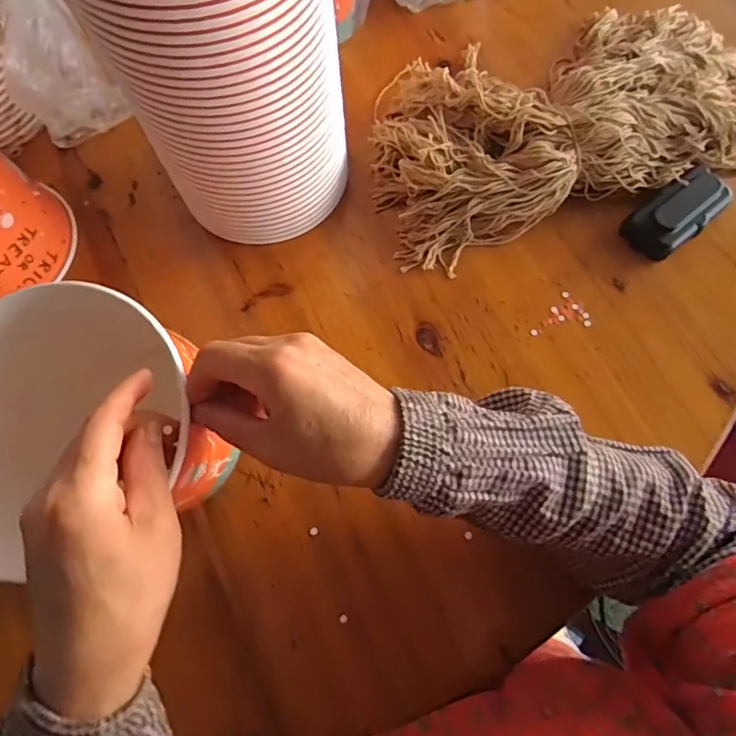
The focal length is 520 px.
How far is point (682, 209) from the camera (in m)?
0.465
